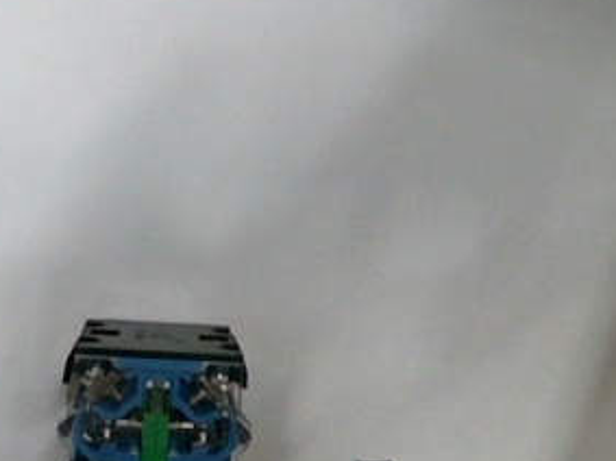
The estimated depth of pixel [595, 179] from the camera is 28.5 cm.
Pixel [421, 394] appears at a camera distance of 28.8 cm.
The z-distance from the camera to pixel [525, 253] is 28.6 cm.
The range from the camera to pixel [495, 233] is 28.3 cm.
